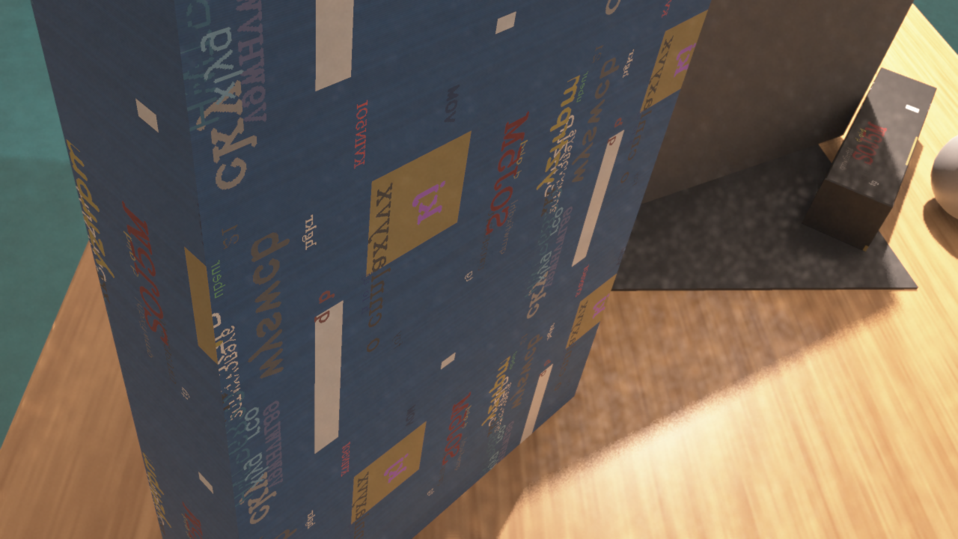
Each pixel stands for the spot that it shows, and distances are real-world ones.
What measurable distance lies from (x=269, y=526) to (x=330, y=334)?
7.5 cm

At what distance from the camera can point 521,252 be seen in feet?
0.933

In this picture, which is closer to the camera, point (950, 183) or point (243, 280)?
point (243, 280)

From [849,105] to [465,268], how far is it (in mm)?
475

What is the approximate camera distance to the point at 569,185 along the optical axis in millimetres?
283

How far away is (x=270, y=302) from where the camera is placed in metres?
0.194

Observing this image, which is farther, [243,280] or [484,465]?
[484,465]

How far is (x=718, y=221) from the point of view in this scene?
1.819 ft

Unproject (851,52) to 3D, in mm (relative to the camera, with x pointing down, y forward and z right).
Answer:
(-147, 577, 253)

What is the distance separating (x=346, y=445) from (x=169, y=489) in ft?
0.208

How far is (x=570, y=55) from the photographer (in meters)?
0.235

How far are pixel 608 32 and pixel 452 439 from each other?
6.68 inches

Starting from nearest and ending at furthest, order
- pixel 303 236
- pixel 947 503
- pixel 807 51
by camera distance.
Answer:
pixel 303 236 < pixel 947 503 < pixel 807 51

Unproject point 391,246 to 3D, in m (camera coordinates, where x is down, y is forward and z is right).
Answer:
(-0.006, 0.220, -0.023)

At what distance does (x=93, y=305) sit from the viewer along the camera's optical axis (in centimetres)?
43.6

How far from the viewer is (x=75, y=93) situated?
177 mm

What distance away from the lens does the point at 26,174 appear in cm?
179.4
